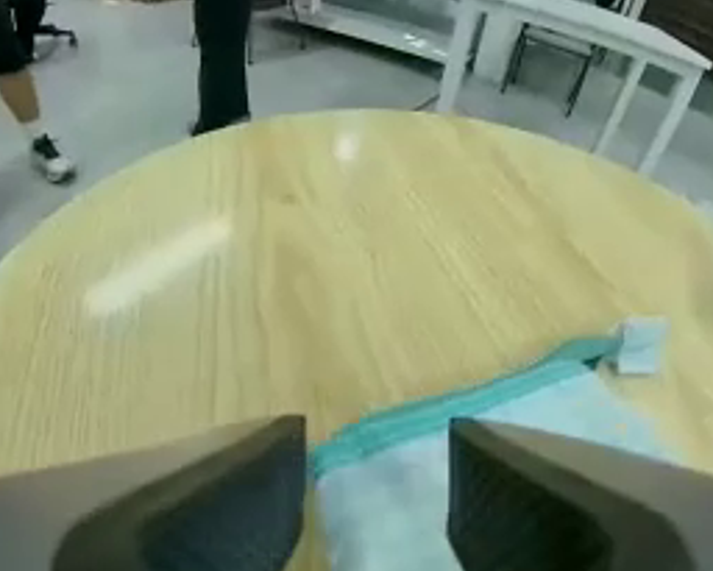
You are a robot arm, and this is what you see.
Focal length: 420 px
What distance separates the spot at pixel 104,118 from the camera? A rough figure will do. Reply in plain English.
That's 177 centimetres.
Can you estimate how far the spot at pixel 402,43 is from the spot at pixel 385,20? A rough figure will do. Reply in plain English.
Best guess: 44 centimetres.
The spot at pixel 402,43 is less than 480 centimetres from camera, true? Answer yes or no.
yes
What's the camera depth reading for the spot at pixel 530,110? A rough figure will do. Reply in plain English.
Depth: 240 centimetres.
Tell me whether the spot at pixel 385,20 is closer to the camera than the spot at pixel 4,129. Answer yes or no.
no
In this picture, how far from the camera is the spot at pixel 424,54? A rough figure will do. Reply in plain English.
Its depth is about 248 centimetres.
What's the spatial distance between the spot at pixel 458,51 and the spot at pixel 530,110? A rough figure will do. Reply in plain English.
roughly 144 centimetres
